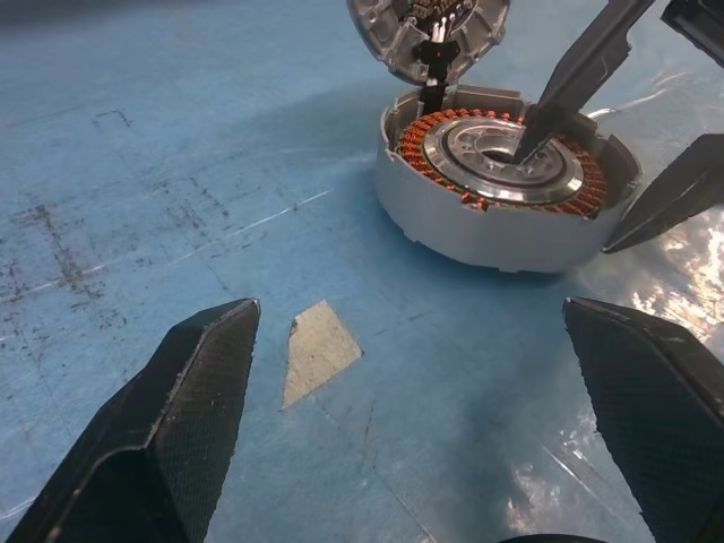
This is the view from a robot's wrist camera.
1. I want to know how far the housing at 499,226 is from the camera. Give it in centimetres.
It's 14.2 cm away.
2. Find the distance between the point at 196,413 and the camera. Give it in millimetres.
Around 69 mm.
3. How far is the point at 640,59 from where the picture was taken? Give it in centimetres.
I'd say 31.0 cm.
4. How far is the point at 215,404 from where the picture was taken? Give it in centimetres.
I'd estimate 7.7 cm.
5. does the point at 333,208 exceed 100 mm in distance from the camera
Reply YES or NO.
YES
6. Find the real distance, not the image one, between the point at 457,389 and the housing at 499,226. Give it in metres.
It's about 0.053 m.
